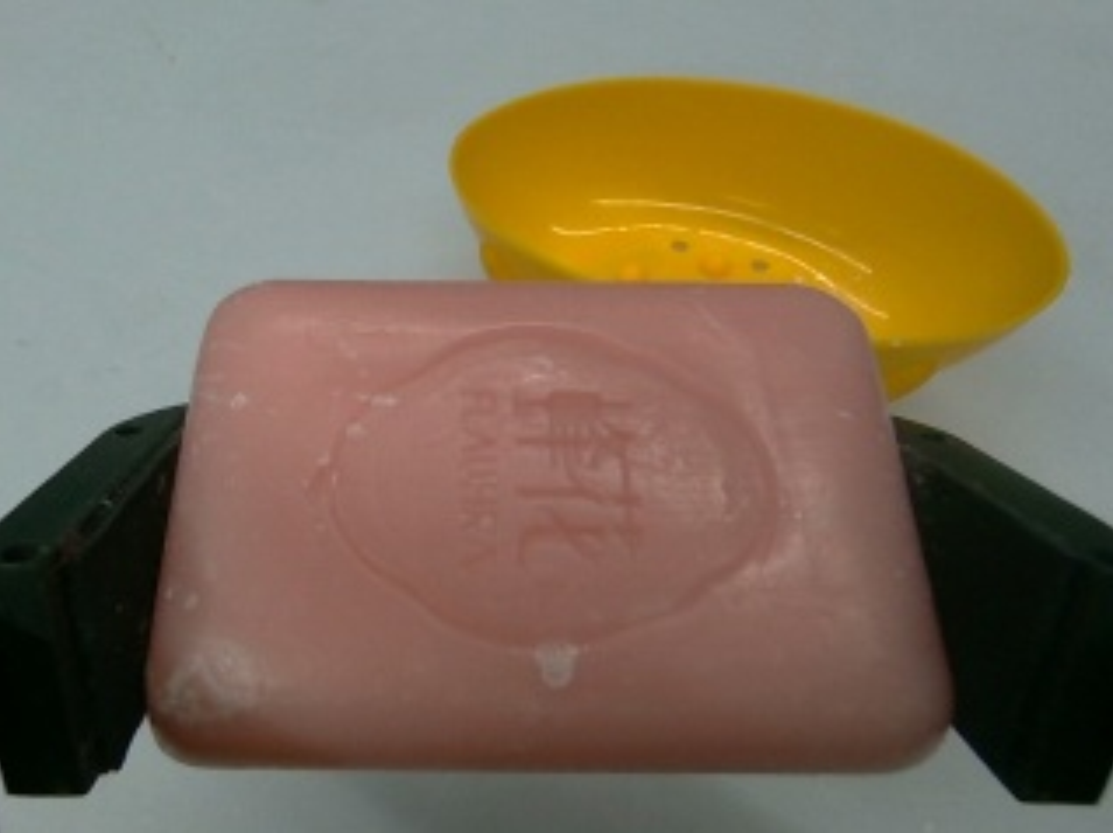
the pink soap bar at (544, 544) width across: 5 centimeters
